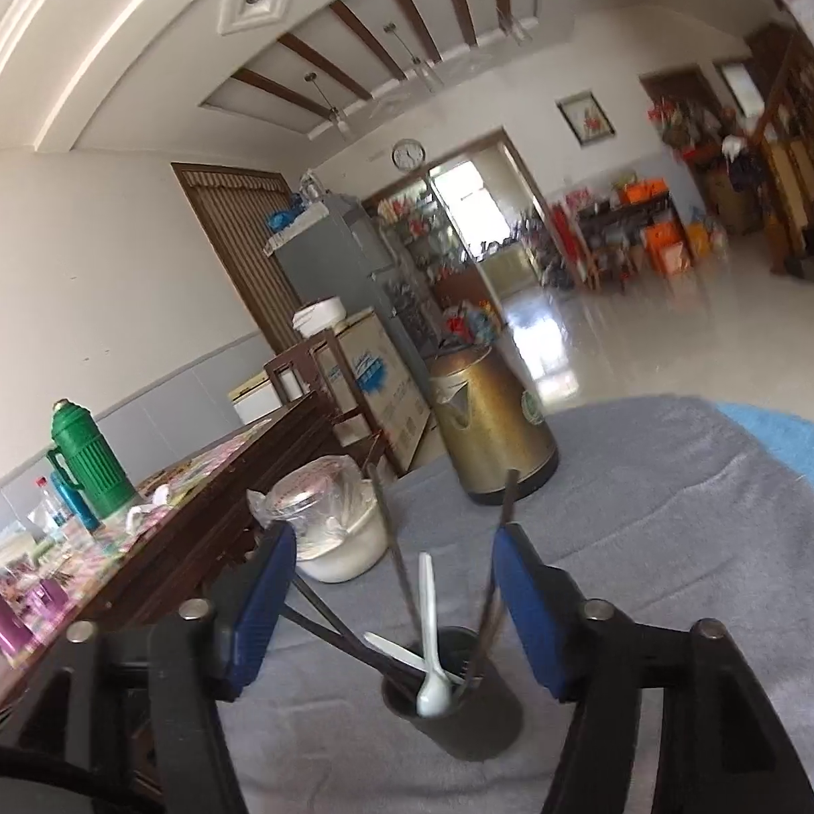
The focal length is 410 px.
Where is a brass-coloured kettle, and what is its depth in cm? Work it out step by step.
Position in the image: (492, 426)
Opposite edges: (444, 441), (538, 403)
Apparent size = √((538 - 444)² + (441 - 403)²) = 101 px
Real size ≈ 14.2 cm
Distance from the camera = focal length × real size / apparent size = 410 × 14.2 / 101 = 57.6 cm
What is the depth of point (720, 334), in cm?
172.6
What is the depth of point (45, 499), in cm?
84.9
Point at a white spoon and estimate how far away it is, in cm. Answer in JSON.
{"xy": [433, 701], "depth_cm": 23.3}
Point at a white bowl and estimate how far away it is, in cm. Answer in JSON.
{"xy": [362, 547], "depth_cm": 56.1}
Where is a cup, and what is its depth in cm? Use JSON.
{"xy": [481, 725], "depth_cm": 22.5}
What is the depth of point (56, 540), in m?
0.954
